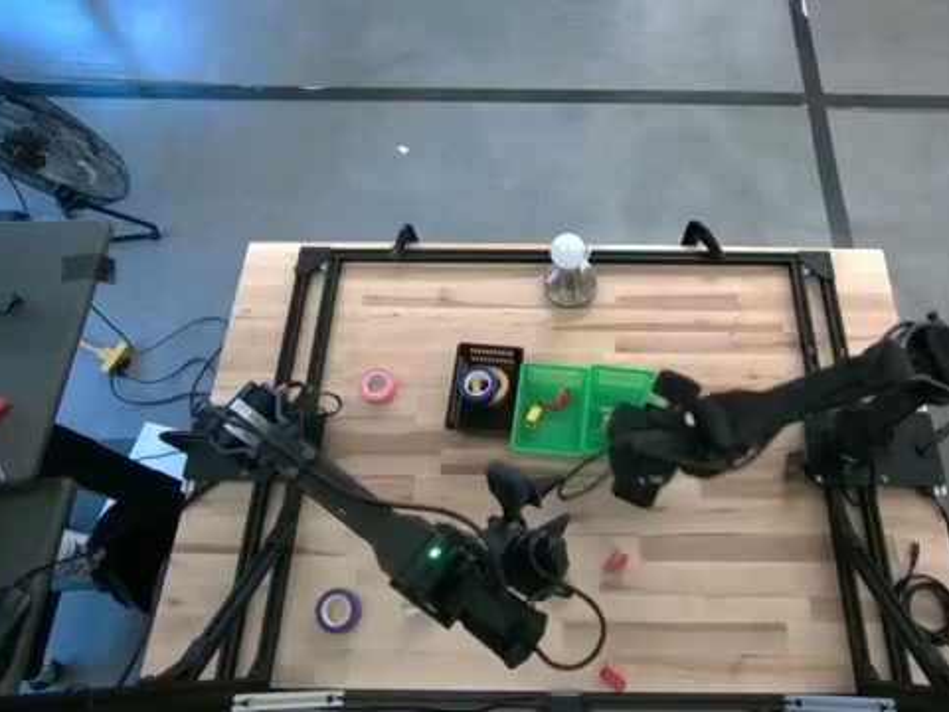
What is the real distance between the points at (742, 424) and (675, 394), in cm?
18.0
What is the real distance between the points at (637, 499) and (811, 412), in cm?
27.3
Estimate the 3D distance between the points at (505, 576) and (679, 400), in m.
0.337
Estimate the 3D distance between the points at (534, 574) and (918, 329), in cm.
49.3
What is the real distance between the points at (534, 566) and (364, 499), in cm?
19.6
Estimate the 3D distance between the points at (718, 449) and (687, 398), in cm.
18.5
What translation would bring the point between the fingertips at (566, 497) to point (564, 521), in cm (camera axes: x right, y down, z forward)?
-0.2, 3.0, 0.1
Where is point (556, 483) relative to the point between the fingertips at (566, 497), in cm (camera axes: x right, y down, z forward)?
-1.3, -2.4, -3.1
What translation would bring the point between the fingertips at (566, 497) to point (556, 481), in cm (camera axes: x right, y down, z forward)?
-1.3, -2.6, -3.1
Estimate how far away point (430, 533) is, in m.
0.614
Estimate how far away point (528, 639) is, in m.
0.629
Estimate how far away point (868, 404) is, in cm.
85.2
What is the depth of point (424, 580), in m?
0.599
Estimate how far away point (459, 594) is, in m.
0.621
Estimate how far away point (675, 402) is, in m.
0.866
